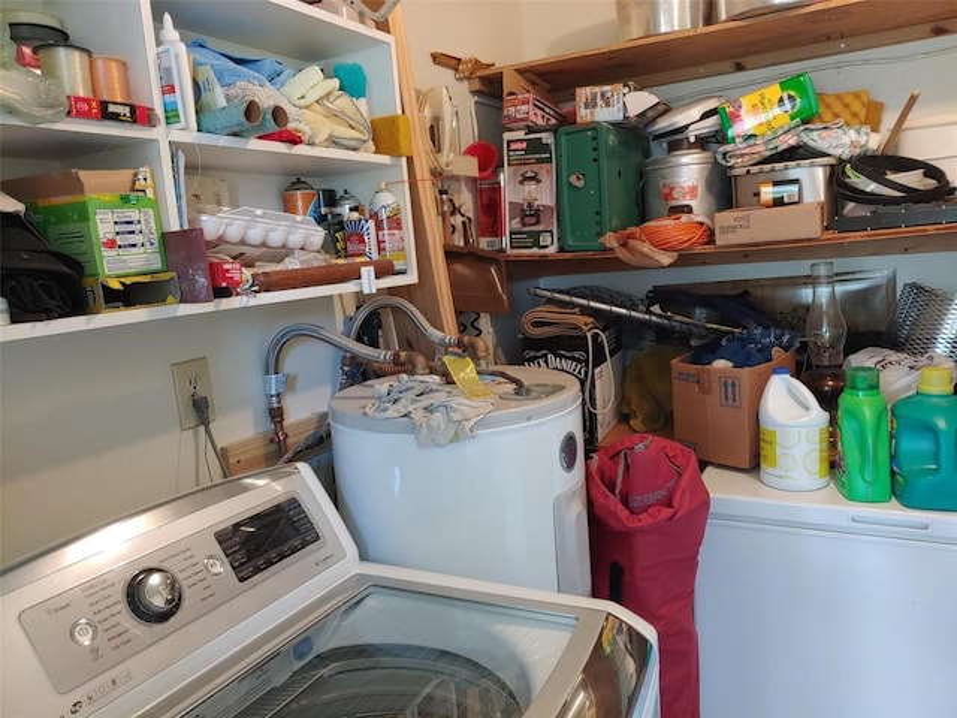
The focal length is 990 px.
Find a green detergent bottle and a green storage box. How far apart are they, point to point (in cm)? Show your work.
Green detergent bottle: at (863, 439), depth: about 196.7 cm
Green storage box: at (597, 183), depth: about 240.1 cm
Offset across the image: about 75.8 cm
Depth offset = 240.1 - 196.7 = 43.4 cm
Total distance = sqrt(offset across the image^2 + depth offset^2) = sqrt(75.8^2 + 43.4^2) = 87.3 cm
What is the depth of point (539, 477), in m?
1.684
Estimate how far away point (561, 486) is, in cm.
172.3
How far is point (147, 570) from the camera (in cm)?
139.9
